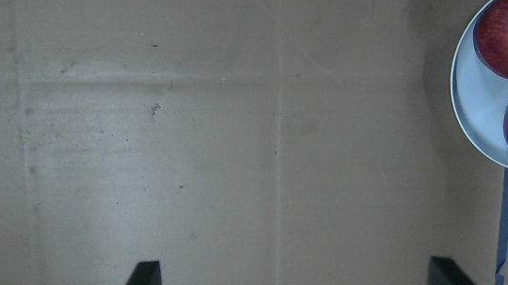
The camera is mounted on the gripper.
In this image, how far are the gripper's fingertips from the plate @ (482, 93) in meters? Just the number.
0.331
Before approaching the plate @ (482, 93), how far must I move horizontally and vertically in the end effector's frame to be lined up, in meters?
0.197 right; 0.050 up
